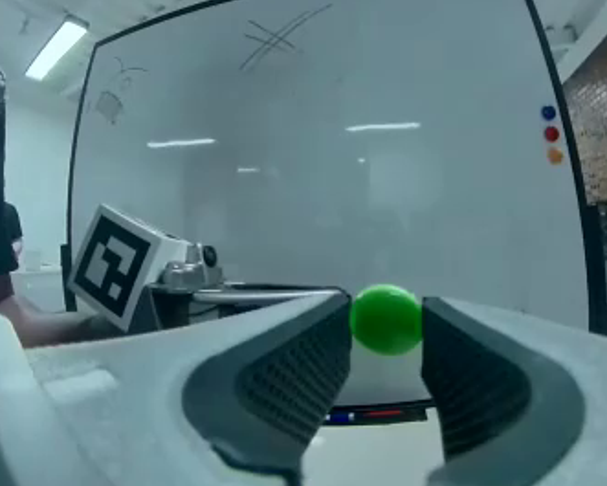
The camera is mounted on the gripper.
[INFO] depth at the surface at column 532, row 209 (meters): 0.37
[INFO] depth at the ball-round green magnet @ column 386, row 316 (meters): 0.11
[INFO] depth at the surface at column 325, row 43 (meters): 0.44
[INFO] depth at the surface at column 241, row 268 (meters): 0.53
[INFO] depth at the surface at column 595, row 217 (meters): 0.33
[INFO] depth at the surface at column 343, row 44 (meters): 0.43
